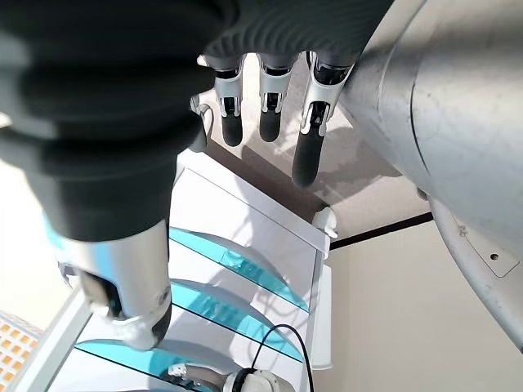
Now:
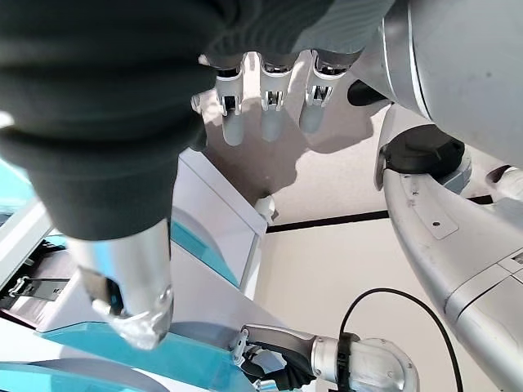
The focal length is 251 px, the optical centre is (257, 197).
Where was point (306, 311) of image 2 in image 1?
[396, 332]
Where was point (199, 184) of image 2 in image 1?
[248, 211]
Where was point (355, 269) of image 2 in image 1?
[449, 276]
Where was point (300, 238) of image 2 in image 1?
[374, 248]
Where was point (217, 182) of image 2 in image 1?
[266, 205]
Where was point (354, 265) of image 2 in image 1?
[446, 271]
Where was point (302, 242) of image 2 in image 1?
[378, 253]
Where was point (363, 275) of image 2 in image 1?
[460, 282]
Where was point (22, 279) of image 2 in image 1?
hidden
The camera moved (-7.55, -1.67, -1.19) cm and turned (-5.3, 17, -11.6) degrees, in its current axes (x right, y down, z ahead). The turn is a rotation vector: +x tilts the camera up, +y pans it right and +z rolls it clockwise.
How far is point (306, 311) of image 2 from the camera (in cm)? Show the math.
Match in image 1: (396, 332)
Lens distortion: small
Without the rotation = (396, 332) rotated by (5.3, -17, 11.6) degrees = (284, 308)
Parallax in x = 284 − 306 = -22 px
Pixels from centre = 284 − 257 = 27 px
Depth = (focal length × move right − pixels from centre × move ahead) ÷ parallax = (251 × (-7.55) − 27 × (-1.19)) ÷ (-22) = (-1895.05 − (-32.13)) ÷ (-22) = -1862.92 ÷ (-22) = 84.7 cm
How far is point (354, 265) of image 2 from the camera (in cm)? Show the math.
Match in image 1: (446, 271)
Lens distortion: small
Without the rotation = (446, 271) rotated by (5.3, -17, 11.6) degrees = (333, 261)
Parallax in x = 333 − 354 = -21 px
Pixels from centre = 333 − 257 = 76 px
Depth = (focal length × move right − pixels from centre × move ahead) ÷ parallax = (251 × (-7.55) − 76 × (-1.19)) ÷ (-21) = (-1895.05 − (-90.44)) ÷ (-21) = -1804.61 ÷ (-21) = 85.9 cm
